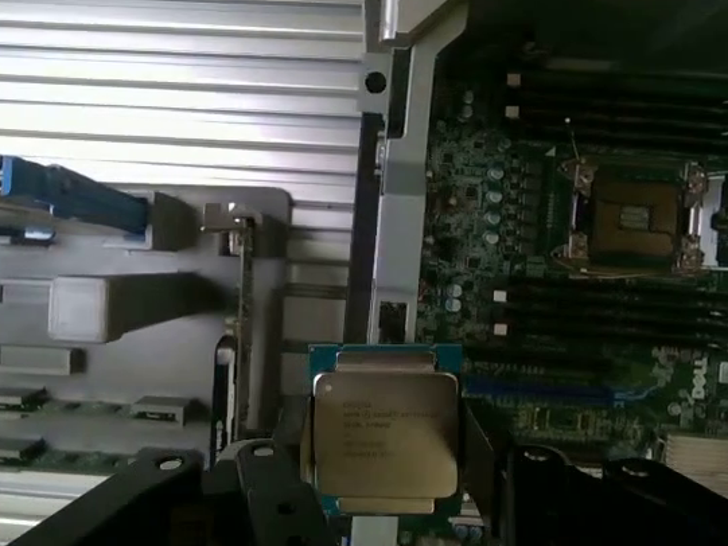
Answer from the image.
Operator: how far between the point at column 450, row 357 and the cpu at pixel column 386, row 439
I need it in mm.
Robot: About 29mm, straight-line.
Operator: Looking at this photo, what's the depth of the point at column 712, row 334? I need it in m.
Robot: Approximately 0.346m.
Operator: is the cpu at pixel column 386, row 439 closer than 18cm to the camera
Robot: yes
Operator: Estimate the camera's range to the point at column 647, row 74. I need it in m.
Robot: It's about 0.343m away.
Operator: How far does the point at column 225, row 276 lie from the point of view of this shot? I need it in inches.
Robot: Roughly 14.2in from the viewpoint.
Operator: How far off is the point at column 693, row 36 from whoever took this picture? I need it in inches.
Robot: 11.3in or so.
